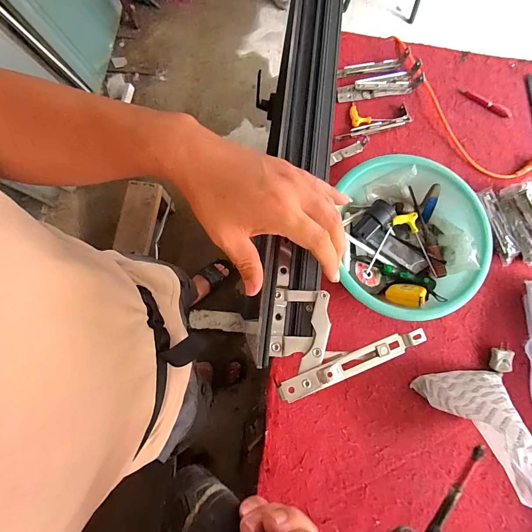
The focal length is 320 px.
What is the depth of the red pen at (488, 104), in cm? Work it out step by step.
Edges: (459, 89), (511, 117)
Physical span across the line of sight ≈ 14.4 cm
Span in pixels = sqrt((511 - 459)^2 + (117 - 89)^2) = 59 px
Depth = focal length * physical span / span in pixels = 320 * 14.4 / 59 = 78.1 cm
